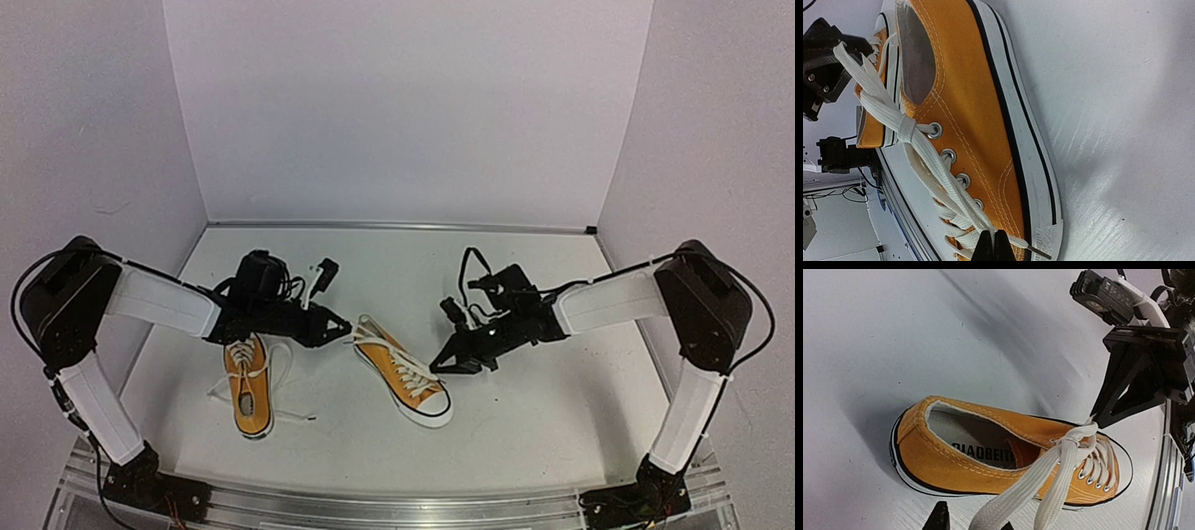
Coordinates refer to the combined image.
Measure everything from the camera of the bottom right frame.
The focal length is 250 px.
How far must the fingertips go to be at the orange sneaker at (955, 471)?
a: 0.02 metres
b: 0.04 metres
b

